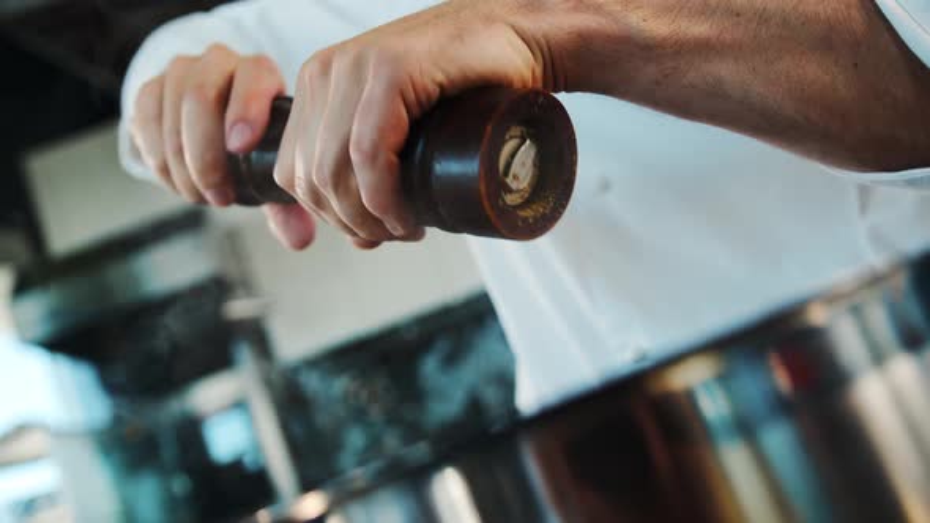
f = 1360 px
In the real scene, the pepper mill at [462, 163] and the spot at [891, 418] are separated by 0.33 m, point to point.
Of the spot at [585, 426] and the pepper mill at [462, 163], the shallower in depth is the pepper mill at [462, 163].
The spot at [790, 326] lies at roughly 0.78 m from the camera.
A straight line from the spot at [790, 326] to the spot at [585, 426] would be 0.14 m long.
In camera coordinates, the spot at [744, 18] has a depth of 0.77 m.
